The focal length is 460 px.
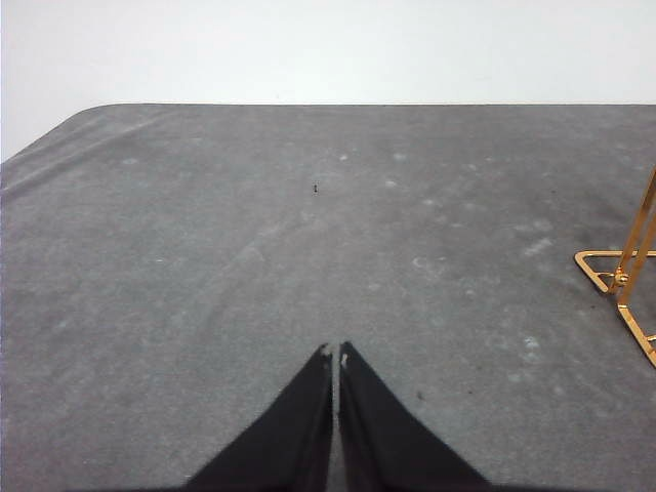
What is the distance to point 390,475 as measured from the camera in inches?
2.72

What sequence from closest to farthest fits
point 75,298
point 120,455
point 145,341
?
point 120,455 → point 145,341 → point 75,298

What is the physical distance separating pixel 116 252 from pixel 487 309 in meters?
0.289

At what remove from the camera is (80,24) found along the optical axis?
65.2cm

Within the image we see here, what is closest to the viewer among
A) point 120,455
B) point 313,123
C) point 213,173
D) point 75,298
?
point 120,455

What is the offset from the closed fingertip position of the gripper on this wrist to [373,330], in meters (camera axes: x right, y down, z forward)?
(0.023, 0.025, 0.177)

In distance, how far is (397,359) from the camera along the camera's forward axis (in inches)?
11.02

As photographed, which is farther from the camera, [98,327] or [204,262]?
[204,262]

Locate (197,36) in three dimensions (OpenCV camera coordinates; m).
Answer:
(-0.196, -0.298, 0.664)

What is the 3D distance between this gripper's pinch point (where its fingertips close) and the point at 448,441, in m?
0.141

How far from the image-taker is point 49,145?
57.6 centimetres

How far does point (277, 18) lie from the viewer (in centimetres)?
65.2

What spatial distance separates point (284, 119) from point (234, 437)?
502 mm

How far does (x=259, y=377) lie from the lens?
269mm

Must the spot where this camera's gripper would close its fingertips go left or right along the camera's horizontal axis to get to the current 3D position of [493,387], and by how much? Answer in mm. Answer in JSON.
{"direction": "right", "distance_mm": 87}

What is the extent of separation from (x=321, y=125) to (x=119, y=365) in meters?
0.441

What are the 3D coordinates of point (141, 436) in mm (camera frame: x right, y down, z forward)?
(-99, 97, 238)

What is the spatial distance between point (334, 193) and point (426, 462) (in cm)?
40.2

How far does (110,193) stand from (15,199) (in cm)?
8.8

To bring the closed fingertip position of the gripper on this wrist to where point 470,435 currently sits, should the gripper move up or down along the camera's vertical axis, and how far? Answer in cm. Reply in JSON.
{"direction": "down", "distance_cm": 6.6}

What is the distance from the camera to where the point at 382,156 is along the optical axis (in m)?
0.543

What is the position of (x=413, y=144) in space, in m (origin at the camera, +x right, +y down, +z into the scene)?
(0.096, -0.126, 0.573)

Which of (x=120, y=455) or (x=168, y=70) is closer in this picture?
(x=120, y=455)

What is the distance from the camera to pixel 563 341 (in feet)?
0.958

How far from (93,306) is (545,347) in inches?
11.75

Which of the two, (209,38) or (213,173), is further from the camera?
(209,38)

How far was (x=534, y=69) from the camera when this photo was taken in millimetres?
691
